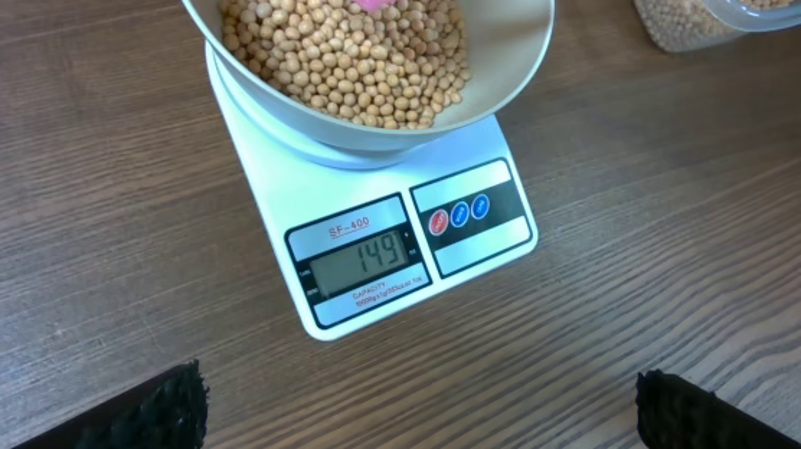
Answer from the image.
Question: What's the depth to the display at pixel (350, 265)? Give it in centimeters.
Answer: 25.2 centimeters

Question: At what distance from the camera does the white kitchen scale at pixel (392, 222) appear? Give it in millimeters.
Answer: 262 millimeters

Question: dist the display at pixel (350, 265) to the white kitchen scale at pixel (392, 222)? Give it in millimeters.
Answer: 33 millimeters

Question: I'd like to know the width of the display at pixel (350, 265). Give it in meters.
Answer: 0.020 meters

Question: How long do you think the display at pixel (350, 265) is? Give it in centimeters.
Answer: 5.1 centimeters

